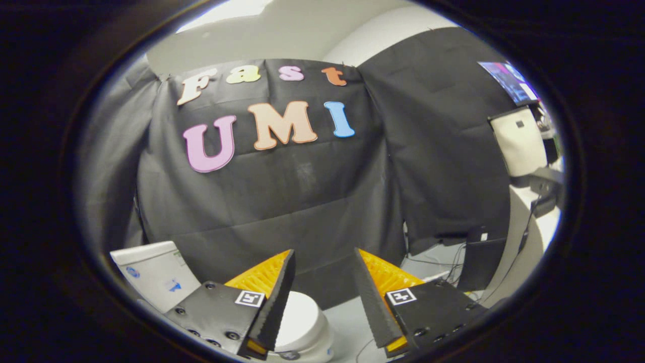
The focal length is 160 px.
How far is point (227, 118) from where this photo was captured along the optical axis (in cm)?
69.9

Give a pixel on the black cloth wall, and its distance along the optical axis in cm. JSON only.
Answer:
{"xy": [282, 201], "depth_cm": 77.9}

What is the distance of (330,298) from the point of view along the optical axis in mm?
750

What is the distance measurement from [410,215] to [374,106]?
97.6cm

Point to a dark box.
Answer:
(481, 262)

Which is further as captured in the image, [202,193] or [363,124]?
[363,124]

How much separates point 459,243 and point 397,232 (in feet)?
1.65

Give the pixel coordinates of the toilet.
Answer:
(307,322)

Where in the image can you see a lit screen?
[509, 81]

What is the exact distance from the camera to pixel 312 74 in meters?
0.94

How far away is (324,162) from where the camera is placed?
88.1 centimetres

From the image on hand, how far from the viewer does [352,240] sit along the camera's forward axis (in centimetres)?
87.9

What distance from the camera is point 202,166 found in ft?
2.13

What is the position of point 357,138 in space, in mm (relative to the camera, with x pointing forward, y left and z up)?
(981, -195, 354)

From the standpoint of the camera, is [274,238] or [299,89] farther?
[299,89]

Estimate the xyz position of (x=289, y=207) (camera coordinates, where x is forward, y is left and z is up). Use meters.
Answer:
(0.789, 0.176, -0.108)

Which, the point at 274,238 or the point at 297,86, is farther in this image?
the point at 297,86

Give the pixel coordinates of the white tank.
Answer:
(150,275)

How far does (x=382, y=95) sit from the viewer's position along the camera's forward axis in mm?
1028

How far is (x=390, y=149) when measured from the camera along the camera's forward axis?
3.557 ft

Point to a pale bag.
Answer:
(519, 140)

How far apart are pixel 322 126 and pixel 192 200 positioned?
0.85 metres

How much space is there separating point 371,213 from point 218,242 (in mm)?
855
